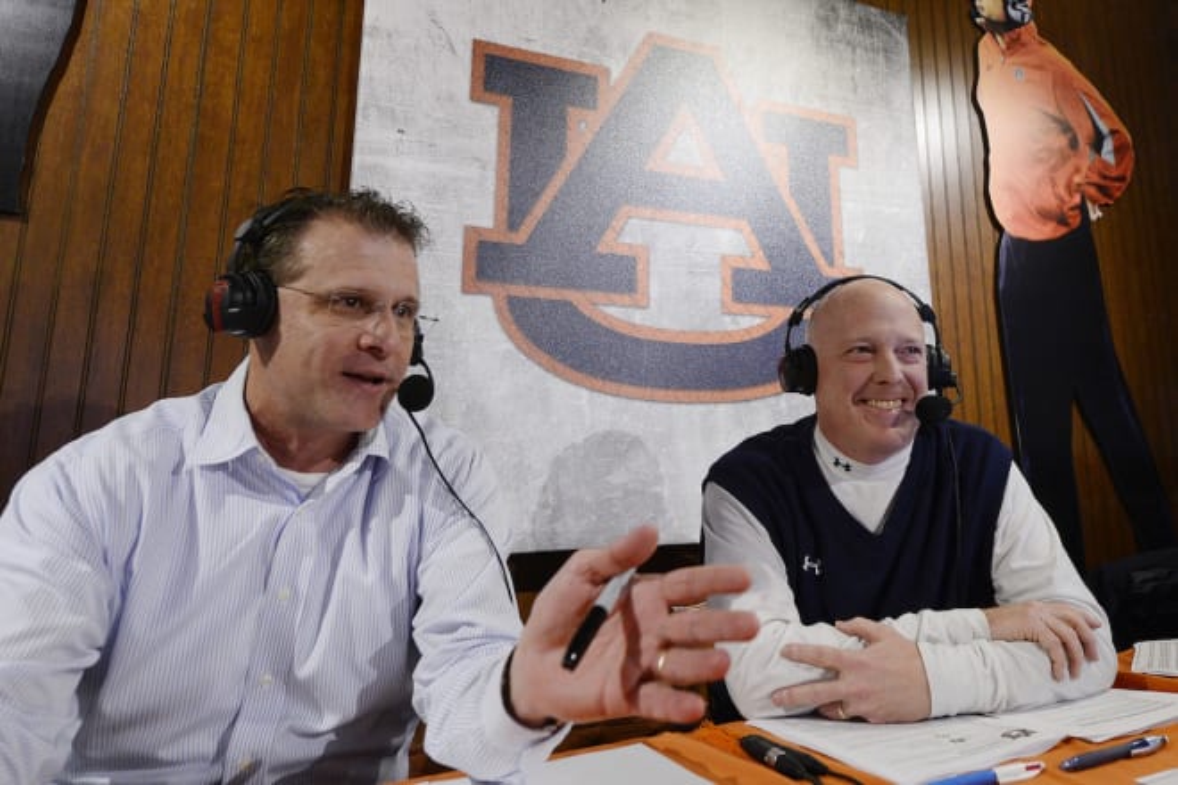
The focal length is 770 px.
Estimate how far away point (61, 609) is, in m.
0.856
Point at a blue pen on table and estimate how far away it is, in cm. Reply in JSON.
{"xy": [1114, 753], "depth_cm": 83.1}
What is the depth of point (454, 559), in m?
1.013
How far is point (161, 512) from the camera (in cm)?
95.7
